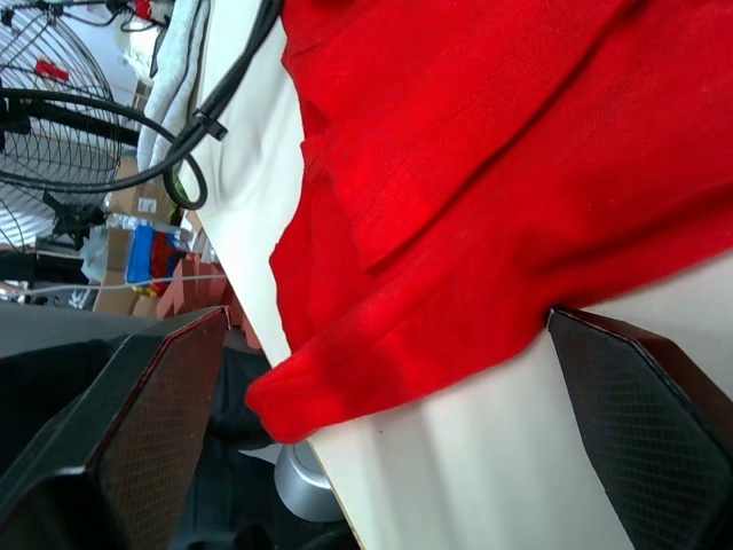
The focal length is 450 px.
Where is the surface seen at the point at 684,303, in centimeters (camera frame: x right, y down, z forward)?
(5.8, 0.6, 8.3)

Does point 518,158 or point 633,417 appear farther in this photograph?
point 518,158

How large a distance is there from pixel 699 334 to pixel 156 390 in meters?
0.092

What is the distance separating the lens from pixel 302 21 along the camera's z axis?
207 millimetres

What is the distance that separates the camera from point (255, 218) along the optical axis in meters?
0.248

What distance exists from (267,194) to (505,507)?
0.620ft

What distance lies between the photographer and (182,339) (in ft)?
0.249

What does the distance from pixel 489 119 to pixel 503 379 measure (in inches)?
2.41

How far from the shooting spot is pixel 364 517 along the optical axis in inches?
5.59

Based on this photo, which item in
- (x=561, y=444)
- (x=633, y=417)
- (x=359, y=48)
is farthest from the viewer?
(x=359, y=48)

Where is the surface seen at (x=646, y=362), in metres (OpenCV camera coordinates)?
(0.041, 0.014, 0.067)

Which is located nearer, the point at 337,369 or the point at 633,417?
the point at 633,417

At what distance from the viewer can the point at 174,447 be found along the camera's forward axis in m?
0.072

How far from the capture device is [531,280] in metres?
0.100

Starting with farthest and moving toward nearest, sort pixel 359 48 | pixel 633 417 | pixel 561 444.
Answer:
pixel 359 48 > pixel 561 444 > pixel 633 417

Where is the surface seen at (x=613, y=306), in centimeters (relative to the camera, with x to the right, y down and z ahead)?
(5.0, 0.7, 9.2)

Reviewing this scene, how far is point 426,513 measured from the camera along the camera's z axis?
123 millimetres

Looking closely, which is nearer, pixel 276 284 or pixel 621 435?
pixel 621 435

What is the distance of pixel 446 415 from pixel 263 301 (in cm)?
12.2

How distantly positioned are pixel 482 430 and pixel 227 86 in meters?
0.238

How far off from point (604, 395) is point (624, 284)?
0.085 ft

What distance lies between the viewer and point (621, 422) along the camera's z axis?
73mm

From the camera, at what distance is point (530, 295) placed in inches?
3.98
